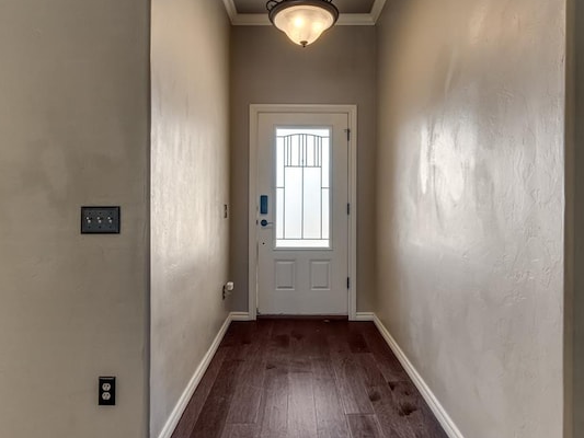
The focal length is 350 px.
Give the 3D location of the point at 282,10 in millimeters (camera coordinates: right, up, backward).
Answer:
(-67, 1431, -2346)

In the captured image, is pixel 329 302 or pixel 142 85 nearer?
pixel 142 85

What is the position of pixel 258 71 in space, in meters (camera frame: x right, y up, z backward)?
(-0.34, 1.47, -3.43)

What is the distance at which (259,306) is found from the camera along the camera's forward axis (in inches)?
141

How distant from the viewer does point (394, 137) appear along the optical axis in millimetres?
2833

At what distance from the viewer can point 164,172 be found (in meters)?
1.73

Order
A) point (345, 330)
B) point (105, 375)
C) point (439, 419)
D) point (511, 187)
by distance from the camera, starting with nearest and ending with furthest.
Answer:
point (511, 187), point (105, 375), point (439, 419), point (345, 330)

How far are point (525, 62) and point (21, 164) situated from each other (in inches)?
80.7

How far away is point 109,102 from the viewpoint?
1.52 meters

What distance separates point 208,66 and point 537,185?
2.29m

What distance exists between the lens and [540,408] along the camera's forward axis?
3.87 feet

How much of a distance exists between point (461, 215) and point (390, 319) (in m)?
1.50

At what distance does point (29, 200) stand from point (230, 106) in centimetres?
222

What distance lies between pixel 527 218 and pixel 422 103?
124 centimetres

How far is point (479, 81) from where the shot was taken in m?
1.51

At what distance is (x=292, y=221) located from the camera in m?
3.55

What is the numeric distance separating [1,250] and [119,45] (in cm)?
103

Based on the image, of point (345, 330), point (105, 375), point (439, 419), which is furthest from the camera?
point (345, 330)

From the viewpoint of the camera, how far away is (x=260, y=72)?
3.44 m

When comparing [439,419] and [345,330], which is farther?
[345,330]

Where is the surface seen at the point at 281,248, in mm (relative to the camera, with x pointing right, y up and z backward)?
(-109, -285, -3560)

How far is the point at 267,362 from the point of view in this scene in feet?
8.64
